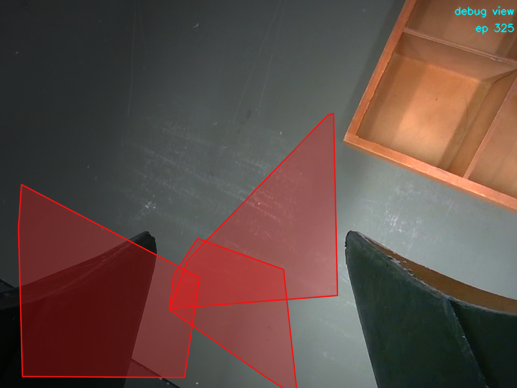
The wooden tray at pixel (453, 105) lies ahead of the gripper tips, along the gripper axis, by 14.3 cm.
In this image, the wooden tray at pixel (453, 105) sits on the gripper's right.
